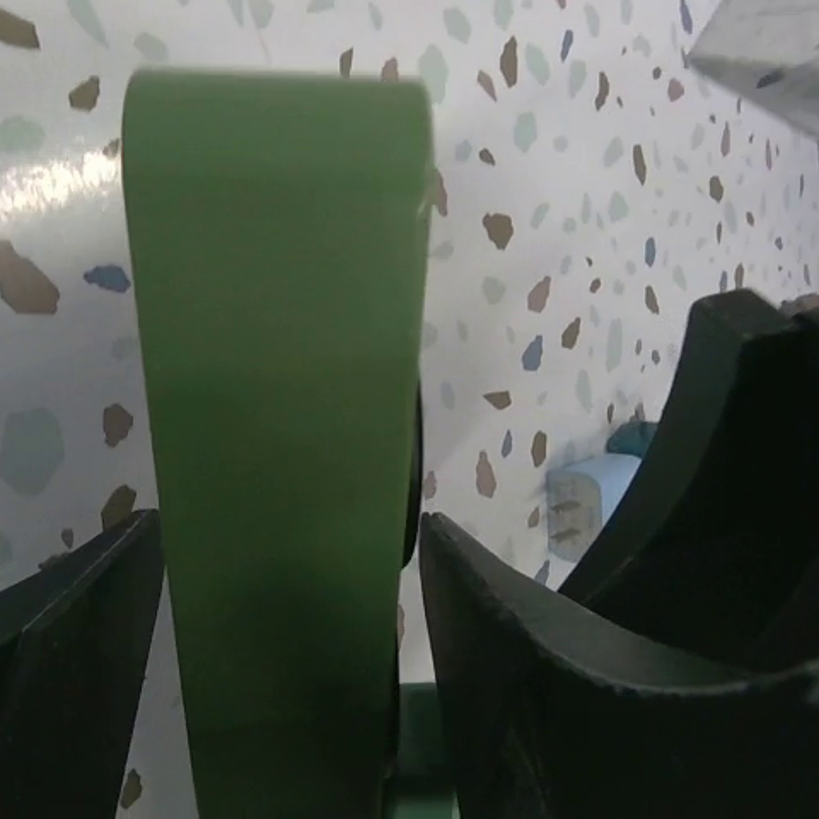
The green bar near (284, 429) lies roughly 7cm from the fingertips.
